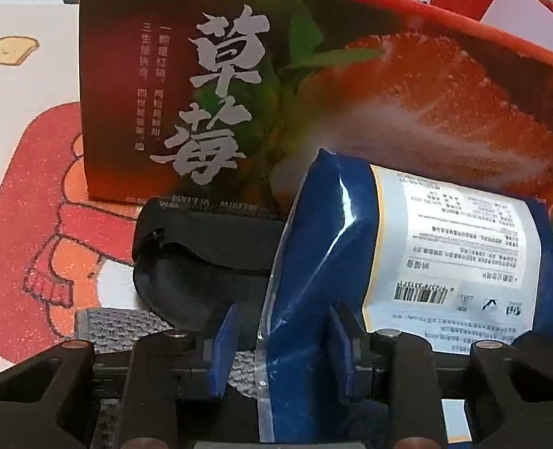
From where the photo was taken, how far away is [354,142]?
199mm

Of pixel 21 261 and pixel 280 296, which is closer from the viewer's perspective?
pixel 280 296

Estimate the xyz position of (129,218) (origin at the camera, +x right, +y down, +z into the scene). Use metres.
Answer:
(-0.073, -0.003, 0.223)

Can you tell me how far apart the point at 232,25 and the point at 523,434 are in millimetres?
151

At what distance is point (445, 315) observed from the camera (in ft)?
0.59

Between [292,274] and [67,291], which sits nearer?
[292,274]

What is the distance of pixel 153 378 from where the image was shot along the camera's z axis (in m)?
0.08

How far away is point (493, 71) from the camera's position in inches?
6.79

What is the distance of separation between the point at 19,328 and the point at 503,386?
179 millimetres

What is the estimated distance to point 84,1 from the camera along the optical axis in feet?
0.47

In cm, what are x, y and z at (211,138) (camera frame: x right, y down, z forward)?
(-2.7, -3.6, 19.3)

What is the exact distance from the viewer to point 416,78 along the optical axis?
0.573ft

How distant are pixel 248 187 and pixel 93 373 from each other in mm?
138

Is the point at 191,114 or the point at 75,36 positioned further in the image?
the point at 75,36

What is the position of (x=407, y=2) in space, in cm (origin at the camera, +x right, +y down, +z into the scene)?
(4.8, -8.1, 15.2)

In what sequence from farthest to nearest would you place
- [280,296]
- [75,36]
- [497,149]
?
[75,36] → [497,149] → [280,296]

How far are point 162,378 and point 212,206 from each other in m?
0.15

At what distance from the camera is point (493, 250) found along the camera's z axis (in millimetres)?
184

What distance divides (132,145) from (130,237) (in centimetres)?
4.7

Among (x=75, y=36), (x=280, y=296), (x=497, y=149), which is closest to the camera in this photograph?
(x=280, y=296)

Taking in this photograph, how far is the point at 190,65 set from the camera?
166mm

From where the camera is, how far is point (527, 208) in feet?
0.67

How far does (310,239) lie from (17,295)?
0.425ft
